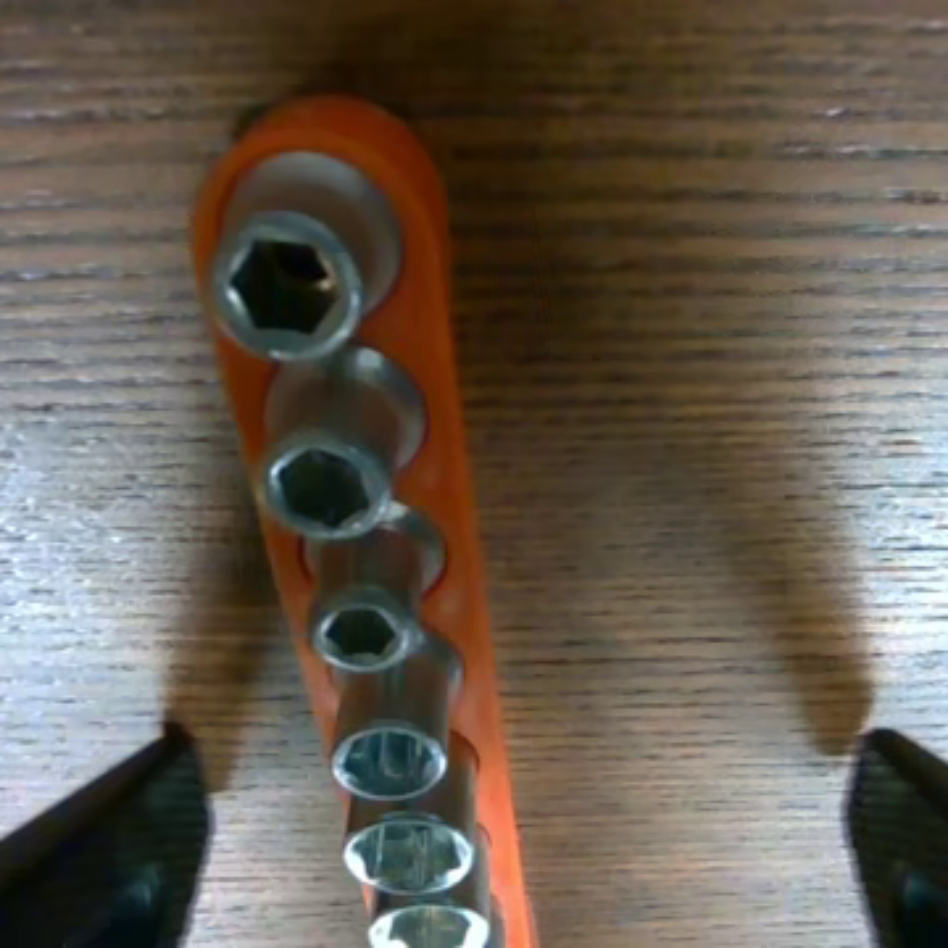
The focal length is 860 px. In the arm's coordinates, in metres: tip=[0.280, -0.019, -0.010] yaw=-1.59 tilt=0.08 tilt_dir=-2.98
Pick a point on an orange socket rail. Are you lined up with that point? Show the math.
Orange socket rail: at (335, 127)
Going straight down, the gripper lands at: (525, 759)
Gap right in the picture ≈ -0.013 m
Gap up in the picture ≈ 0.069 m
Picture right, in the arm's axes = (cos(yaw), sin(yaw)) = (cos(-1.59), sin(-1.59)) = (-0.019, -1.000)
Picture up, in the arm's axes = (-sin(yaw), cos(yaw)) = (1.000, -0.019)
Move = gap right × picture right + gap up × picture up = -0.013 × (-0.019, -1.000) + 0.069 × (1.000, -0.019) = (0.069, 0.012) m
Target = tip + move = (0.280, -0.019) + (0.069, 0.012) = (0.349, -0.007) m
Length of the move = √(0.069² + 0.012²) = 0.070 m
Lined up (within 0.02 m)? 0.070 ≥ 0.02, so no
